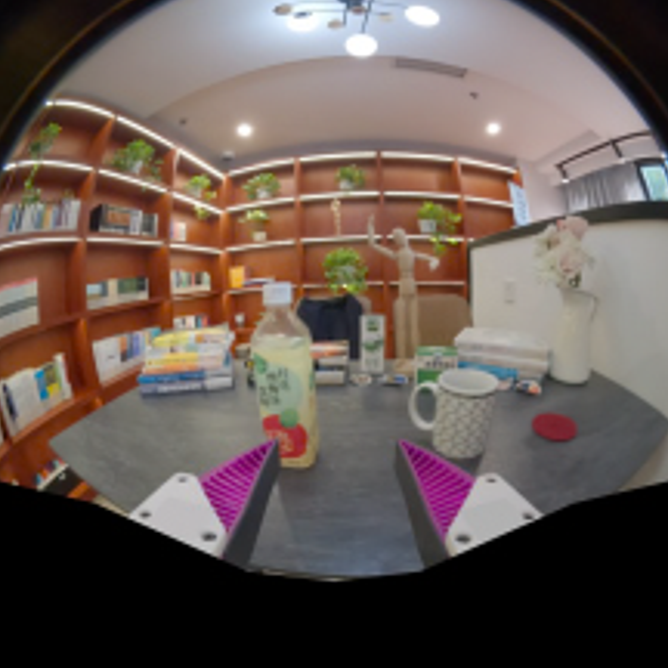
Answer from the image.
Input: How far away does the small red disc at (x=555, y=428) sit from the point where this was shot? Roughly is fine.
Output: 0.29 m
Input: In terms of distance from the camera, by what margin does the spot at (x=465, y=196) exceed the pale green mug at (x=462, y=406)? Roughly is fine.
Output: 1.89 m
Input: For the spot at (x=480, y=230) and the grey table at (x=344, y=518), whose distance to the camera is larger?
Output: the spot at (x=480, y=230)
Input: Tell me by how much the spot at (x=347, y=422) is farther from the camera than the spot at (x=292, y=483). Roughly is fine.
Output: 0.14 m
Input: For the log: distance between the small red disc at (x=555, y=428) and the grey table at (x=344, y=518)? Roughly is fine.
Output: 0.34 m
